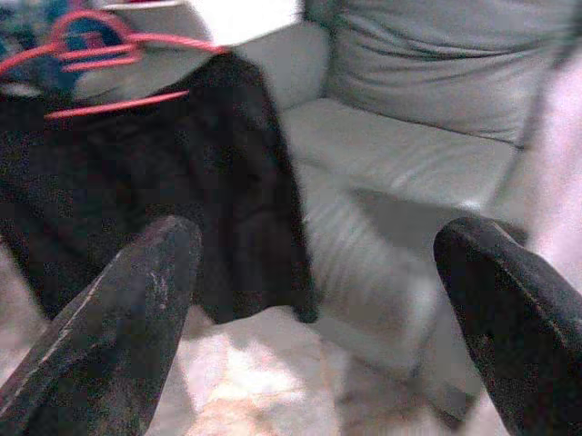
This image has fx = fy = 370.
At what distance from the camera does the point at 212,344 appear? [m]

Somewhere near 0.912 m.

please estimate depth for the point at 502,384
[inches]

Maybe 2.9 in.

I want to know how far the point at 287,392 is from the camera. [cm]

It's 82.6 cm away.

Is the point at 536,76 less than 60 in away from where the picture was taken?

Yes.

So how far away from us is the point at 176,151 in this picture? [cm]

The point at 176,151 sits about 52.0 cm away.

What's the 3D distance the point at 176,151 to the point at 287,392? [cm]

They're about 59.4 cm apart.

